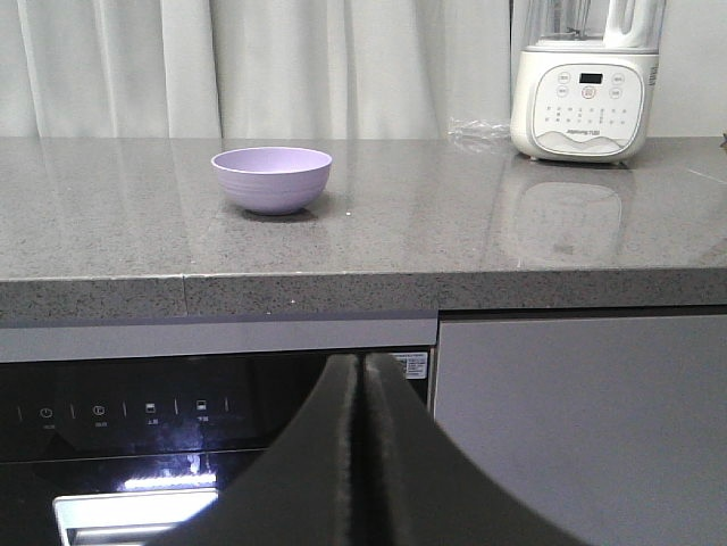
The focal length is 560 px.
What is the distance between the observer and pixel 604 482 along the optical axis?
633mm

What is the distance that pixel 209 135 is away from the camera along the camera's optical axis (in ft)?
3.506

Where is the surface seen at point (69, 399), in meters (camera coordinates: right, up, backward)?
(-0.275, -0.135, -0.536)

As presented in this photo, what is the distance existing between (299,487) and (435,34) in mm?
1097

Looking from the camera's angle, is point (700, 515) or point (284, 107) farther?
point (284, 107)

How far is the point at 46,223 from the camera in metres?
0.600

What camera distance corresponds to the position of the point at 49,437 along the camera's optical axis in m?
0.549

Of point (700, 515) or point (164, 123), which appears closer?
point (700, 515)

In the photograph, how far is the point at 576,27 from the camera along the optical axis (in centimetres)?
93.7

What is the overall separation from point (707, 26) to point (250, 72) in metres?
0.864

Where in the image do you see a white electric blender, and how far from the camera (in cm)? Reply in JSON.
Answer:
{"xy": [585, 98], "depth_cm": 83.1}

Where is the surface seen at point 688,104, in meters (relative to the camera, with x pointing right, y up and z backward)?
(0.646, 0.300, -1.128)

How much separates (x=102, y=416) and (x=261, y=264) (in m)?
0.220

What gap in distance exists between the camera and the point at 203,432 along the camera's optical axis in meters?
0.565

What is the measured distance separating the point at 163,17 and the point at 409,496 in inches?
42.55

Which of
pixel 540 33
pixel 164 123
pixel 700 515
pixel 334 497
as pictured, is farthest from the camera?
pixel 164 123

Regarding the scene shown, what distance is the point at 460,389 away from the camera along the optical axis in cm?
57.1

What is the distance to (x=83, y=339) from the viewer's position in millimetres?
510
